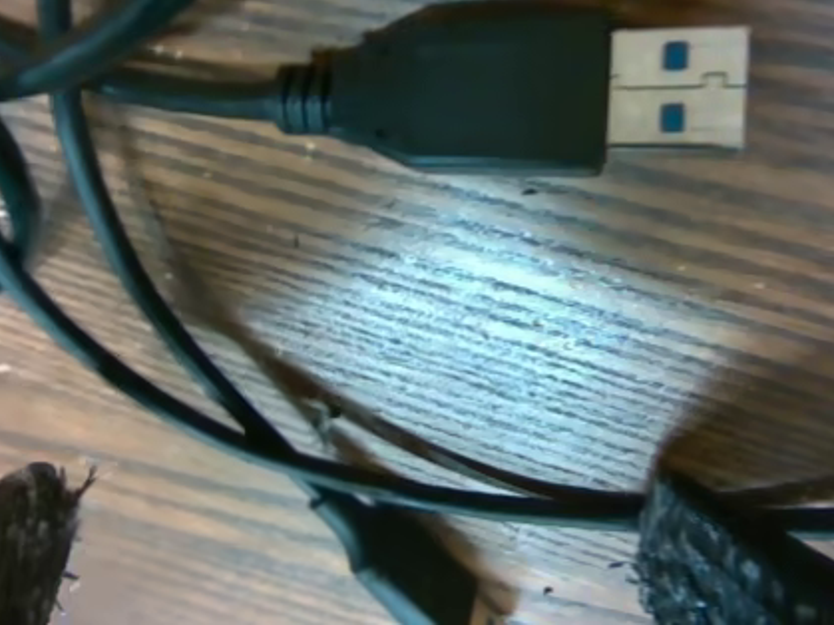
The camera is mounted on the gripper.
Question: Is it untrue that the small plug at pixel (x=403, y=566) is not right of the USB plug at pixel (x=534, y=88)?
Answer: no

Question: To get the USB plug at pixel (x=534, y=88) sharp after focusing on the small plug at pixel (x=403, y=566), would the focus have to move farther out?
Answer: no

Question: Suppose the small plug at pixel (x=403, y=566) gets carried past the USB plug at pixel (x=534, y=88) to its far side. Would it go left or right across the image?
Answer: right

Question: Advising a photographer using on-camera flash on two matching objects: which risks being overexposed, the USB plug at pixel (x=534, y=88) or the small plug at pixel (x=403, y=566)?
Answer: the USB plug

